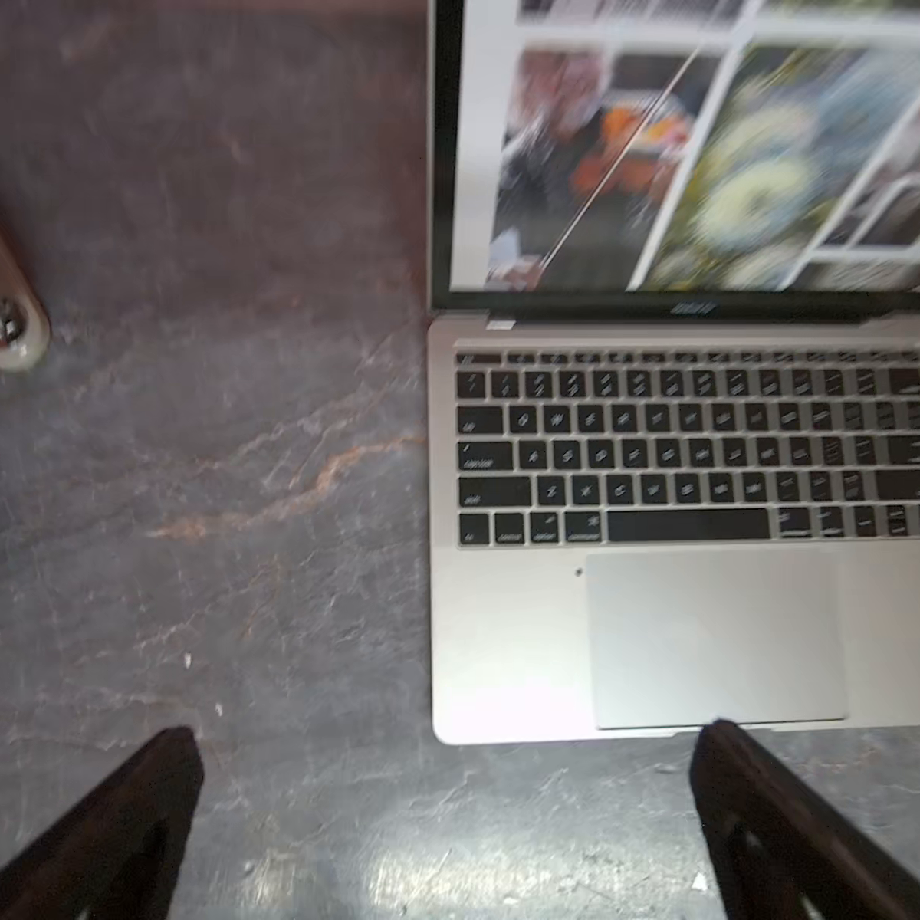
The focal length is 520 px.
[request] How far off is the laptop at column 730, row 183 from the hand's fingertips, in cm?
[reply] ~25.2cm.
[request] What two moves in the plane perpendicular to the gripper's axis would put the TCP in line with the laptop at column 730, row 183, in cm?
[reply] 12.9cm to the right and 8.5cm up.
